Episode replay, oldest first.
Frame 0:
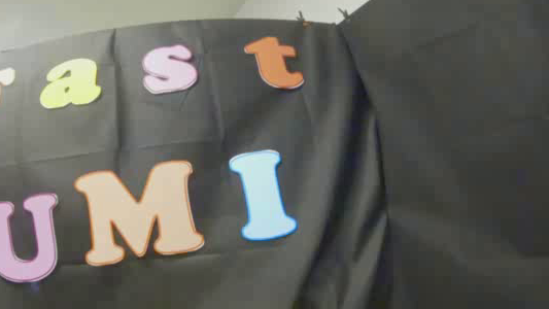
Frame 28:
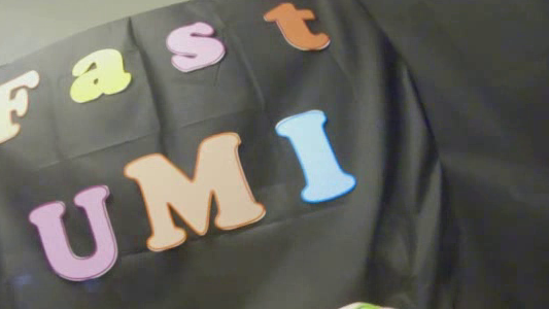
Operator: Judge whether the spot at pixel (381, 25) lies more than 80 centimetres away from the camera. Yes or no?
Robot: Yes
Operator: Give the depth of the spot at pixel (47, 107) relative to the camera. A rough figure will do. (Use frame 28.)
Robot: 104 centimetres
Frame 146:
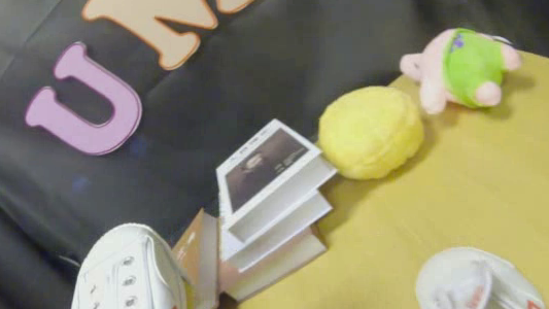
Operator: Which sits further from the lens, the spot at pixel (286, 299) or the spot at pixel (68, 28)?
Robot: The spot at pixel (68, 28)
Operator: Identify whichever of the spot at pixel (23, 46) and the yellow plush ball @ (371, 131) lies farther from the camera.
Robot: The spot at pixel (23, 46)
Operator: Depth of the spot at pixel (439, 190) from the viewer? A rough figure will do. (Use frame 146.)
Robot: 40 centimetres
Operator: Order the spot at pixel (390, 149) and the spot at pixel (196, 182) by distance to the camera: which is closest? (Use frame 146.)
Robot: The spot at pixel (390, 149)
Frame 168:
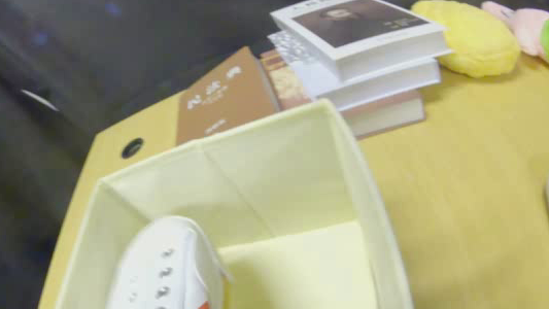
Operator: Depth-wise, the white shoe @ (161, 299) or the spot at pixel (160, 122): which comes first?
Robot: The white shoe @ (161, 299)
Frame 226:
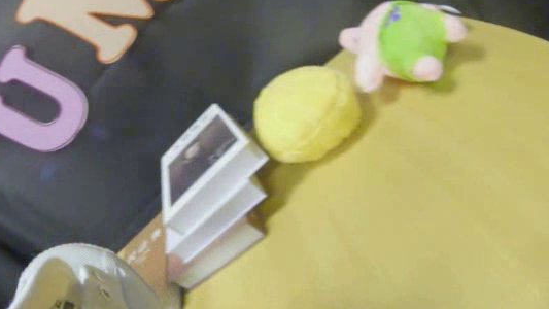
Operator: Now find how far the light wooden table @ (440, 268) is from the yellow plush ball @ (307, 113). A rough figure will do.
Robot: 27 centimetres
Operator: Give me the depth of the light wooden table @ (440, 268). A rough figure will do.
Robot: 27 centimetres
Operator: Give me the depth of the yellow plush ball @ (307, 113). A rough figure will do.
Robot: 44 centimetres
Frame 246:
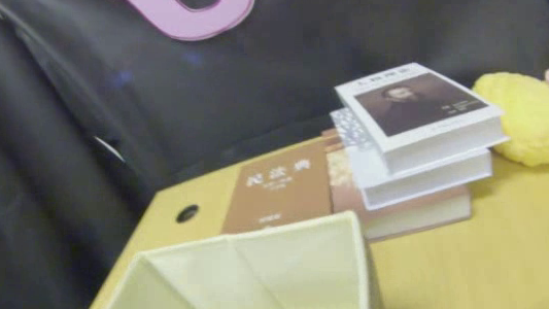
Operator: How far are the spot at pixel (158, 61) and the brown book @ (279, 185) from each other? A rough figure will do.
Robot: 51 centimetres
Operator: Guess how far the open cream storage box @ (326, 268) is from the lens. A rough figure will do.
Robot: 24 centimetres
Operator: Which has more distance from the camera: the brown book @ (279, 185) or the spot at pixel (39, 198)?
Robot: The spot at pixel (39, 198)
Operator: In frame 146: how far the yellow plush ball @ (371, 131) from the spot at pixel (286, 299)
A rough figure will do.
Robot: 28 centimetres
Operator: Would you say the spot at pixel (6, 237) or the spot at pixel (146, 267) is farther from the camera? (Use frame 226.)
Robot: The spot at pixel (6, 237)
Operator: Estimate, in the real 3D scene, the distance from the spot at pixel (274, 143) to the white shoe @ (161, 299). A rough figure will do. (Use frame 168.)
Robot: 14 centimetres
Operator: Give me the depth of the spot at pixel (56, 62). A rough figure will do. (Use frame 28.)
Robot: 111 centimetres
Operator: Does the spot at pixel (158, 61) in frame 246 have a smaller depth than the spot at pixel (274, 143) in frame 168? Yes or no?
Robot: No
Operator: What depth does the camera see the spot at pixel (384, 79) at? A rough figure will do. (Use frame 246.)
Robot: 56 centimetres
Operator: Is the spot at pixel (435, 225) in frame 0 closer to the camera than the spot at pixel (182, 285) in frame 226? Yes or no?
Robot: No
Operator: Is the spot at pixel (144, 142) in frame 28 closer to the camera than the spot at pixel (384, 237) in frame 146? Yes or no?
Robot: No
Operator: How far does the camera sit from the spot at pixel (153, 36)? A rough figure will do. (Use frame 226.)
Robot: 73 centimetres
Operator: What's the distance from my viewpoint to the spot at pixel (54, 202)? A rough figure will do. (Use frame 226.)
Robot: 85 centimetres
